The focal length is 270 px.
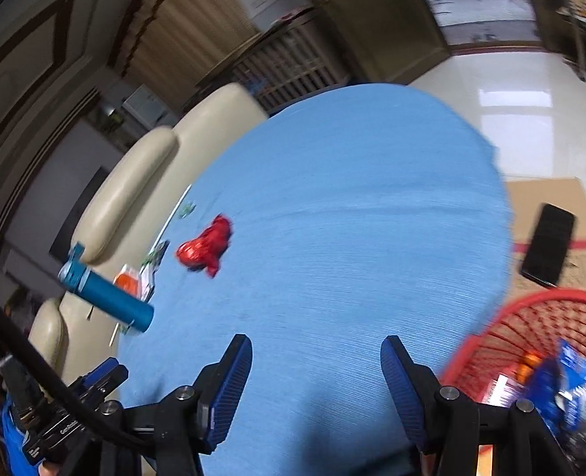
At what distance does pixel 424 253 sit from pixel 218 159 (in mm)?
772

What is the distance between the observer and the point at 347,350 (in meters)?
0.215

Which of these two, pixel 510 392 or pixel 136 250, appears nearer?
pixel 510 392

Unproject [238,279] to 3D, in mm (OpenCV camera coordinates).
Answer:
(-77, 57, 374)

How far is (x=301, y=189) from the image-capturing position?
1.358ft

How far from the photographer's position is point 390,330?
202 mm

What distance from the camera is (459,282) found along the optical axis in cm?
18.9

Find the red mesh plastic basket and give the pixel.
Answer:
(576, 380)

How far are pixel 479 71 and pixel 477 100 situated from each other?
490 millimetres

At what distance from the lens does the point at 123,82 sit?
3382 millimetres

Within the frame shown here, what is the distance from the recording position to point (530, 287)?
27.0 centimetres

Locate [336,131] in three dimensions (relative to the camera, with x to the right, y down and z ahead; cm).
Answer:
(7.6, -19.7, 47.0)

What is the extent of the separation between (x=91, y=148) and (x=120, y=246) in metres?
3.862

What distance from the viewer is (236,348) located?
0.099m

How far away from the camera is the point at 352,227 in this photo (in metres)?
0.298

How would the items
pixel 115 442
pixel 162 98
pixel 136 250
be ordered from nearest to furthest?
pixel 115 442, pixel 136 250, pixel 162 98

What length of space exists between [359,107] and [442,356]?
46.7 cm

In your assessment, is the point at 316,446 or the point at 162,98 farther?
the point at 162,98
